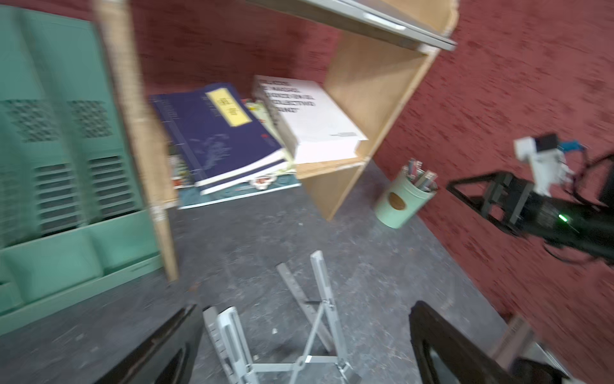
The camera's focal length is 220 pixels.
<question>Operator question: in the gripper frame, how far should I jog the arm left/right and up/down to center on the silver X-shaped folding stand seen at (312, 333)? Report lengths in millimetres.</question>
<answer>Move the gripper 12mm to the right and 243mm down.</answer>
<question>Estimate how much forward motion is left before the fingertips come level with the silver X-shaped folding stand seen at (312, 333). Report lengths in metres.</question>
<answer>Roughly 0.14m.</answer>
